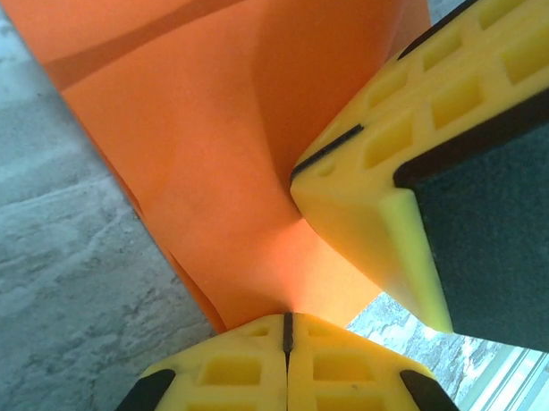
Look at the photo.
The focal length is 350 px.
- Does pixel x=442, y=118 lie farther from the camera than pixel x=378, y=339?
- no
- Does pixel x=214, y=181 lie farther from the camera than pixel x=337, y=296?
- no
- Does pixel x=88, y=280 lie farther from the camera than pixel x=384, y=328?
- no
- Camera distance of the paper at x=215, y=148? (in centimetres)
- 7.3 centimetres
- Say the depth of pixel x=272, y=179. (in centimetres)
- 8.2 centimetres
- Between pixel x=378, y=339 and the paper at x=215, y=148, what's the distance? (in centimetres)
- 8.9 centimetres
